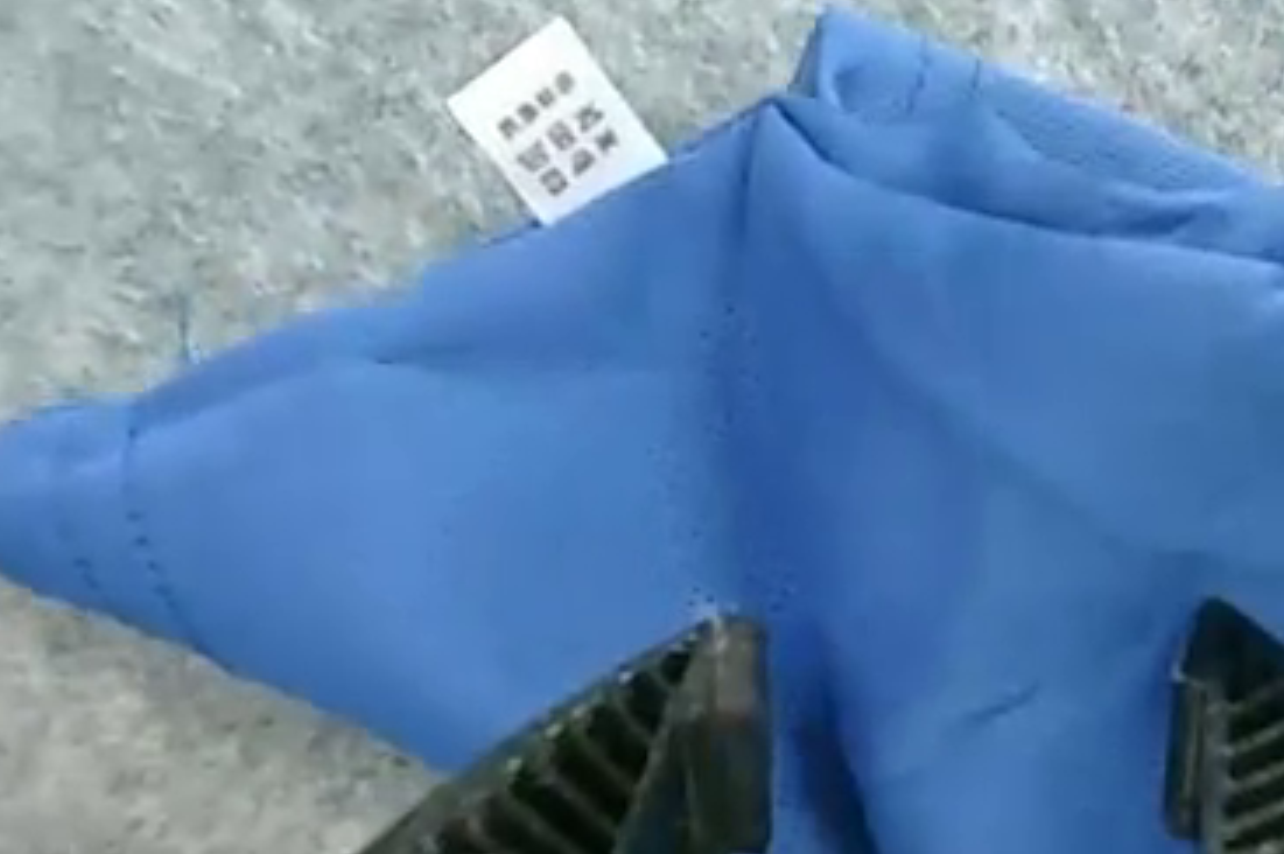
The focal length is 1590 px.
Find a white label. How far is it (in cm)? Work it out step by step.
Pixel: (561, 120)
Edges: (501, 170), (613, 86)
Apparent span = √((613 − 501)² + (170 − 86)²) = 140 px
Real span ≈ 1.5 cm
Distance = focal length × real span ÷ apparent span = 1590 × 1.5 ÷ 140 = 17.0 cm
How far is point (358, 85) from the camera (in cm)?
16.5
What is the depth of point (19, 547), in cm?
14.5
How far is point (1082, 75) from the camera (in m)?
0.177
